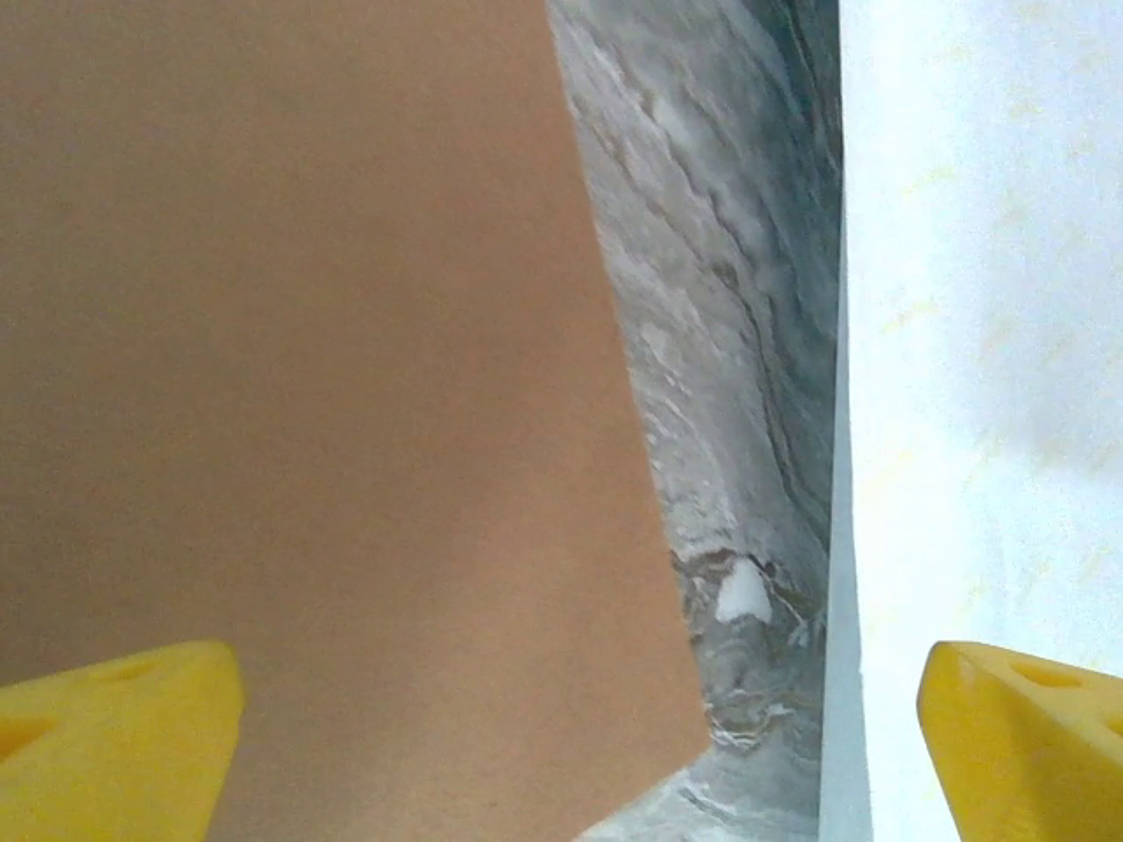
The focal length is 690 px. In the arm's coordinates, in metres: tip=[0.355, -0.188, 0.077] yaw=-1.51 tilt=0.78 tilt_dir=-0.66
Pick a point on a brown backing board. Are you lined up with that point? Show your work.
Brown backing board: at (318, 416)
Spot straight below the gripper: (421, 617)
Offset right in the picture ≈ -0.023 m
Offset up in the picture ≈ 0.041 m
Picture right, in the arm's axes = (cos(yaw), sin(yaw)) = (cos(-1.51), sin(-1.51)) = (0.061, -0.998)
Picture up, in the arm's axes = (-sin(yaw), cos(yaw)) = (0.998, 0.061)
Move = offset right × picture right + offset up × picture up = -0.023 × (0.061, -0.998) + 0.041 × (0.998, 0.061) = (0.040, 0.025) m
Target = tip + move = (0.355, -0.188) + (0.040, 0.025) = (0.395, -0.163) m
Distance to move = √(0.040² + 0.025²) = 0.047 m
Lined up (within 0.02 m)? 0.047 ≥ 0.02, so no
